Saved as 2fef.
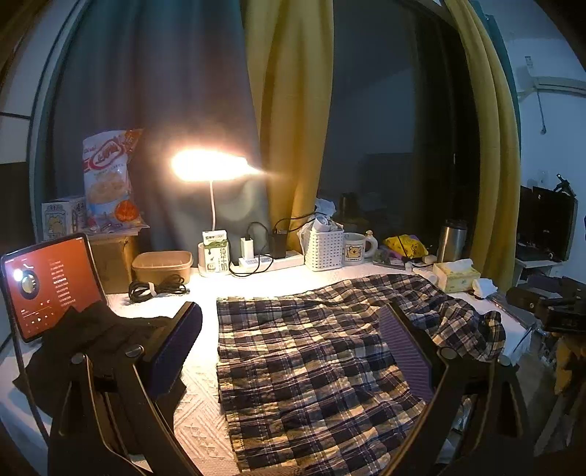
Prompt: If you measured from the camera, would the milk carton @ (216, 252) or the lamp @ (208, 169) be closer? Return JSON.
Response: {"result": "lamp"}

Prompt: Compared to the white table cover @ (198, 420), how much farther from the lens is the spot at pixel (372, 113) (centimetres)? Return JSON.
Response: {"result_cm": 48.3}

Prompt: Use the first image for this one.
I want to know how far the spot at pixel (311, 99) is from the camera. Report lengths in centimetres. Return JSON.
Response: {"result_cm": 46.3}

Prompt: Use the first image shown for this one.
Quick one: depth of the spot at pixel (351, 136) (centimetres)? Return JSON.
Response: {"result_cm": 65.9}

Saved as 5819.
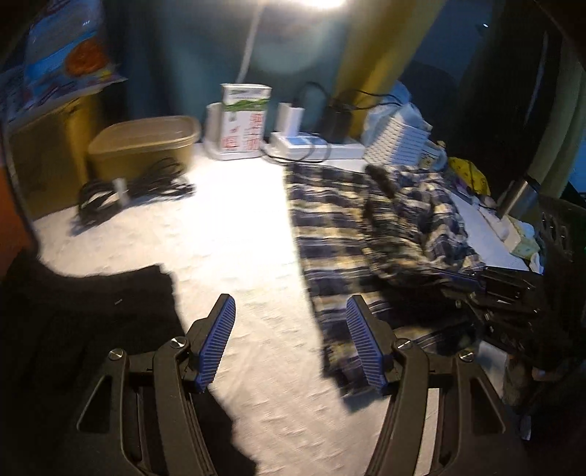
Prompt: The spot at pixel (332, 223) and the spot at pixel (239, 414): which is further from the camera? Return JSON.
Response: {"result": "spot at pixel (332, 223)"}

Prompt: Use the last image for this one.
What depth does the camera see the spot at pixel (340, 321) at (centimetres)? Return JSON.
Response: {"result_cm": 15.8}

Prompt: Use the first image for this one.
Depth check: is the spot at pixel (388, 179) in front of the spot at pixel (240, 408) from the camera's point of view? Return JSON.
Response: {"result": false}

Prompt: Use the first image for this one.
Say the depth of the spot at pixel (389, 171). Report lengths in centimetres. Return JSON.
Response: {"result_cm": 73.4}

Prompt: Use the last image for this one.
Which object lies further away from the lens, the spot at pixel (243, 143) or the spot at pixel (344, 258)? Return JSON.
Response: {"result": "spot at pixel (243, 143)"}

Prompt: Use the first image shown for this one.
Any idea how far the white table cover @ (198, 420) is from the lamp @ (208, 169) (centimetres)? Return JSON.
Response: {"result_cm": 45.4}

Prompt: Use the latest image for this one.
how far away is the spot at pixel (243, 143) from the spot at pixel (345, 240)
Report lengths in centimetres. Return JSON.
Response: {"result_cm": 21.0}

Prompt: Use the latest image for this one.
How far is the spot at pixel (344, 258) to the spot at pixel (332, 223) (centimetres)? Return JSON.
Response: {"result_cm": 4.9}

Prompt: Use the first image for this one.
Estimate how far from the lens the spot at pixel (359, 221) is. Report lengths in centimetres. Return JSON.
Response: {"result_cm": 73.3}

